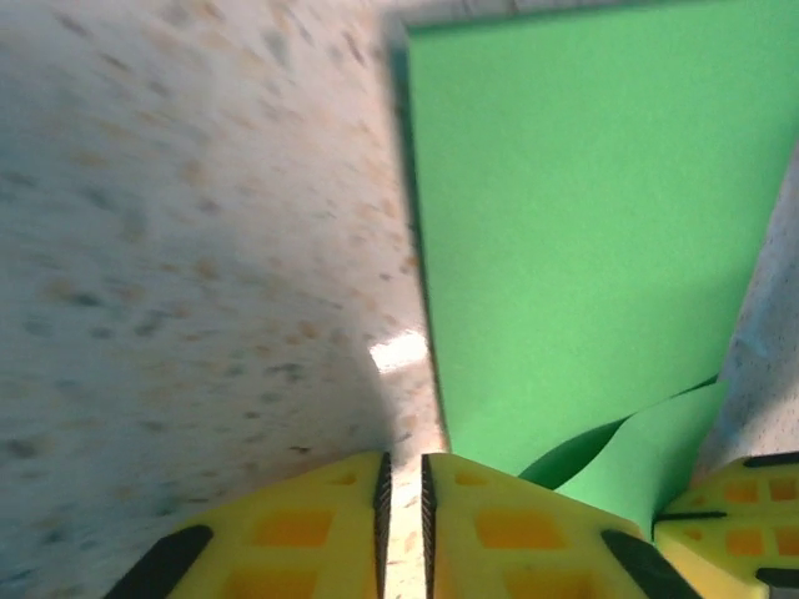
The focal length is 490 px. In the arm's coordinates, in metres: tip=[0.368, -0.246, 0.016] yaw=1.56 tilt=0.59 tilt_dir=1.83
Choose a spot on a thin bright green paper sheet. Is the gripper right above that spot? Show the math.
Thin bright green paper sheet: pixel (603, 149)
Where the gripper would land: (394, 465)
Error right in the picture ≈ 0.048 m
Error up in the picture ≈ 0.060 m
Picture right, in the arm's axes = (cos(yaw), sin(yaw)) = (cos(1.56), sin(1.56)) = (0.011, 1.000)
Picture up, in the arm's axes = (-sin(yaw), cos(yaw)) = (-1.000, 0.011)
Move = error right × picture right + error up × picture up = 0.048 × (0.011, 1.000) + 0.060 × (-1.000, 0.011) = (-0.059, 0.049) m
Goal = tip + move = (0.368, -0.246) + (-0.059, 0.049) = (0.309, -0.197) m
Length of the move = √((-0.059)² + 0.049²) = 0.077 m
Lined up (within 0.02 m)? 0.077 ≥ 0.02, so no
